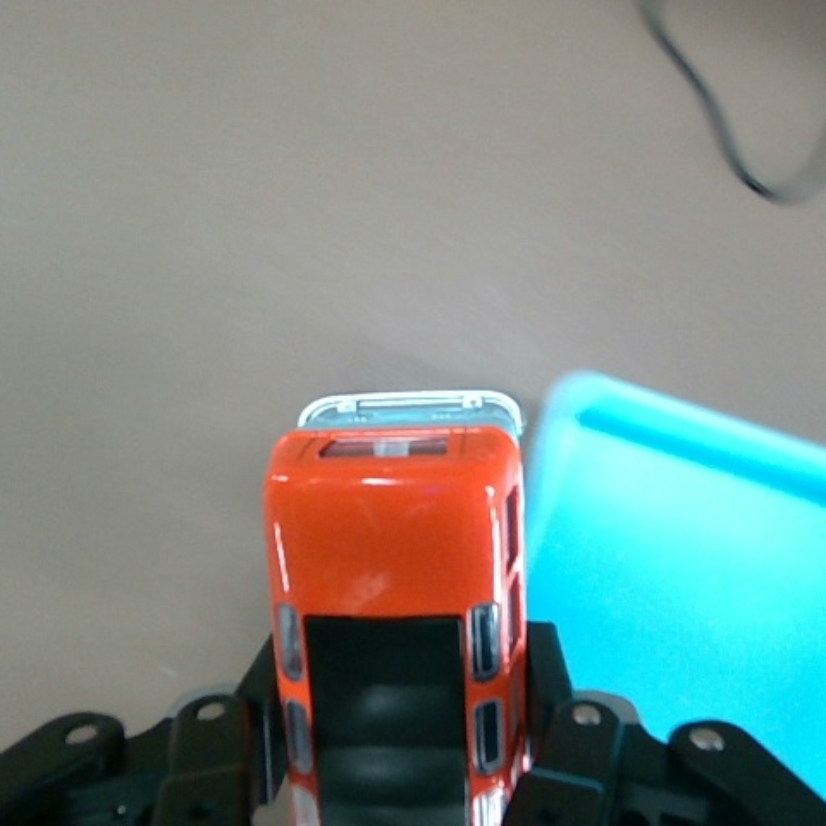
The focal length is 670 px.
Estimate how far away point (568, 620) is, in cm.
32.9
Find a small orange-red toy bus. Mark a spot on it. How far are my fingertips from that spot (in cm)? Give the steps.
Where the fingertips would meet: at (421, 658), depth ≈ 16.4 cm
Small orange-red toy bus: at (394, 489), depth ≈ 10.9 cm
Forward = object depth - fingertip depth = 10.9 - 16.4 = -5.5 cm
Right of the fingertips ≈ -0.1 cm
Down from the fingertips ≈ -4.8 cm
Distance = √(forward² + right² + down²) = √((-5.5)² + (-0.1)² + (-4.8)²) = 7.3 cm
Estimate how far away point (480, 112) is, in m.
0.332
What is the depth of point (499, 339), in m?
0.330
